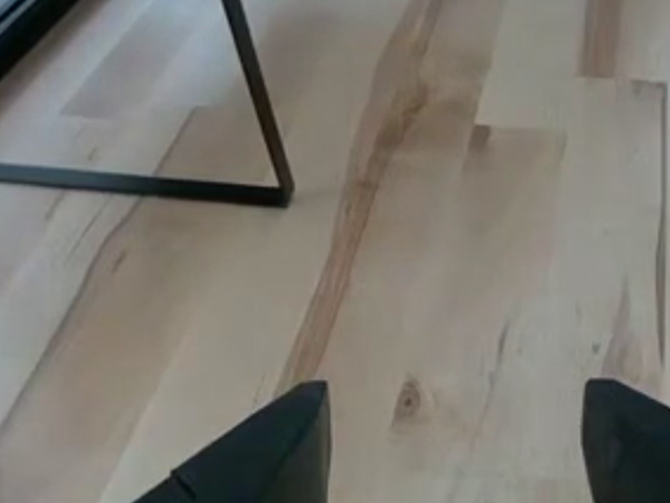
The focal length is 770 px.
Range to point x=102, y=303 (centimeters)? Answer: 31.5 cm
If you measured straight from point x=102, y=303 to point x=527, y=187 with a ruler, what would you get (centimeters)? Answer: 18.3 cm
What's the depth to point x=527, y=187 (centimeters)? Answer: 32.5 cm
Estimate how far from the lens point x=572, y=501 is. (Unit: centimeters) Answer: 22.6 cm
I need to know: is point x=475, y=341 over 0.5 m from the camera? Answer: no
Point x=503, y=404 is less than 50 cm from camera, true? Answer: yes
